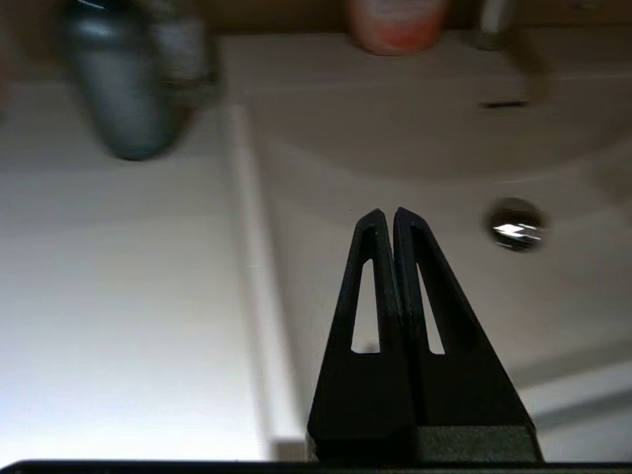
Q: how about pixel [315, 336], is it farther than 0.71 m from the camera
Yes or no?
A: No
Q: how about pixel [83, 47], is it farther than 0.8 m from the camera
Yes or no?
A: No
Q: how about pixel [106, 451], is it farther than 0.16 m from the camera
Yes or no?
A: Yes
